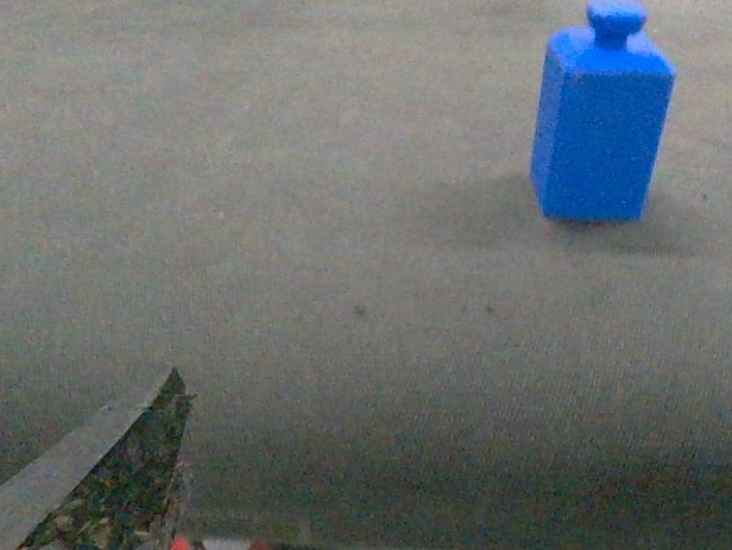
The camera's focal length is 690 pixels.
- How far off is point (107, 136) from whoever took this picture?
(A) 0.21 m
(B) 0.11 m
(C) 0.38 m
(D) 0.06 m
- (C)
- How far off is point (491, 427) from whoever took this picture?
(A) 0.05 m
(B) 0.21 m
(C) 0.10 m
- (B)
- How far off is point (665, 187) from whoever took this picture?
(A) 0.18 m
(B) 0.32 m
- (B)
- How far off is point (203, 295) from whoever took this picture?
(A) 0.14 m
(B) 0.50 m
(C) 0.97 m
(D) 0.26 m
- (D)
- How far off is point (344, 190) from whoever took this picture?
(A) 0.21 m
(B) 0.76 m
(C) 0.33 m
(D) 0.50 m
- (C)
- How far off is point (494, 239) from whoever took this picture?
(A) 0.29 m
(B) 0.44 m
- (A)
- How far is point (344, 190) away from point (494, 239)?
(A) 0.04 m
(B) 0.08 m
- (B)
